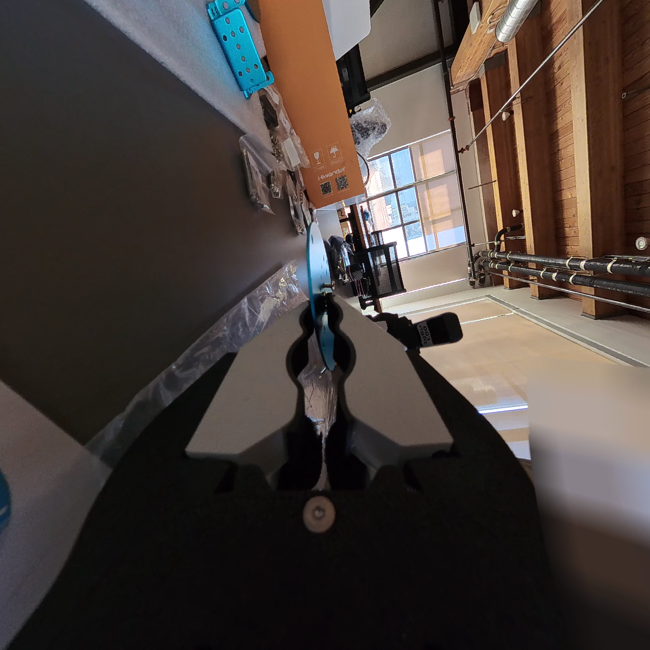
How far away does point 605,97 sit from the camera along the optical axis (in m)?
2.73

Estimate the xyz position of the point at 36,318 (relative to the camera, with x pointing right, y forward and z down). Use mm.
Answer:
(-75, 71, -2)

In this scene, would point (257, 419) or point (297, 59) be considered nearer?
point (257, 419)

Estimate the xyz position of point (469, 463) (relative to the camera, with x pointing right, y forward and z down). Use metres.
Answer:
(0.033, 0.062, 0.031)

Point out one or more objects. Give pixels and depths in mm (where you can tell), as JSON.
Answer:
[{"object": "dark bench", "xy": [123, 211], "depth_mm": 103}, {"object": "orange cardboard box", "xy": [309, 105], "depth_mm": 371}, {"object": "round blue metal disc", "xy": [318, 281]}, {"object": "clear plastic bag", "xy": [246, 316]}, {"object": "blue perforated metal bracket", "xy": [242, 49], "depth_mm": 212}]

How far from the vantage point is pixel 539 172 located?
3.97 meters

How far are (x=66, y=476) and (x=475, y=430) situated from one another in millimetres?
105

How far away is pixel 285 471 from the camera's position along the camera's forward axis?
0.17m

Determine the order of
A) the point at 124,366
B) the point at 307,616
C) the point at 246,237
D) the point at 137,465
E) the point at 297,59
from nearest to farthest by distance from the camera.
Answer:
the point at 307,616 < the point at 137,465 < the point at 124,366 < the point at 246,237 < the point at 297,59

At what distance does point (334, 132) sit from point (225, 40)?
200mm

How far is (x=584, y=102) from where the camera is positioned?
2.78 meters

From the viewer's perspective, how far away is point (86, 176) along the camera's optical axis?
92 mm

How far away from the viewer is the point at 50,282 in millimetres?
76

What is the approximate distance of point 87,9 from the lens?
106 mm

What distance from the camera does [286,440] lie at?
0.07 meters

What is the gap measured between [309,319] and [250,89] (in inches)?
10.08

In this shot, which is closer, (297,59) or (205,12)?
(205,12)

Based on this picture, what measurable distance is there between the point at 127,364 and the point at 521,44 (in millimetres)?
5814
